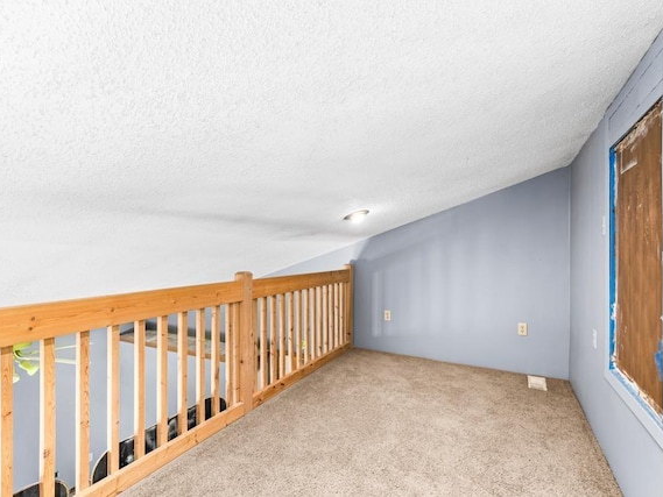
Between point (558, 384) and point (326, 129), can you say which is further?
point (558, 384)

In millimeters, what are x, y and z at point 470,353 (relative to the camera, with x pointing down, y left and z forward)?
(938, -1242, 3435)

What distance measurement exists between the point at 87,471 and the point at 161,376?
46 cm

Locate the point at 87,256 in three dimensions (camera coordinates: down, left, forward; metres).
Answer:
(0.05, 1.44, 2.25)

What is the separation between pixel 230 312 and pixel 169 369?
8.95 feet

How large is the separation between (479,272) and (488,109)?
2.02 metres

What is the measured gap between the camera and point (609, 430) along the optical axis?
6.08 feet

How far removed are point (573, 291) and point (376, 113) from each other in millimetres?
2338

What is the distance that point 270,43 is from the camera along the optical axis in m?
1.00

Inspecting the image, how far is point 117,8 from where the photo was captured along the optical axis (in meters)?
0.79

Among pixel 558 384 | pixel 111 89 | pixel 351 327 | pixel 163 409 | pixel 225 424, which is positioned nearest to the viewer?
pixel 111 89

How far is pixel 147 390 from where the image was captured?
14.6 feet

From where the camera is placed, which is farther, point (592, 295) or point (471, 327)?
point (471, 327)

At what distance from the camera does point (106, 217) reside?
184 centimetres

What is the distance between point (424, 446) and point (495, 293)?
1.72 m

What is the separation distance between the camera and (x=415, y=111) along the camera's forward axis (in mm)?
1528

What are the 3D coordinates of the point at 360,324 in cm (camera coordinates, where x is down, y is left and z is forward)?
(78, -30, 395)

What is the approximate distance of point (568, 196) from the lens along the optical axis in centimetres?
309

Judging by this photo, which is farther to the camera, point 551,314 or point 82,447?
point 551,314

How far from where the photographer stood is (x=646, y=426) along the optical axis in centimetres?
138

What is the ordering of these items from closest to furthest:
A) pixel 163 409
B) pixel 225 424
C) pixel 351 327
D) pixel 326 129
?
1. pixel 326 129
2. pixel 163 409
3. pixel 225 424
4. pixel 351 327

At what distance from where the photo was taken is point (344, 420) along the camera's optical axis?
233 cm

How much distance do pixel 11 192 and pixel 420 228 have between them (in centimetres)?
302
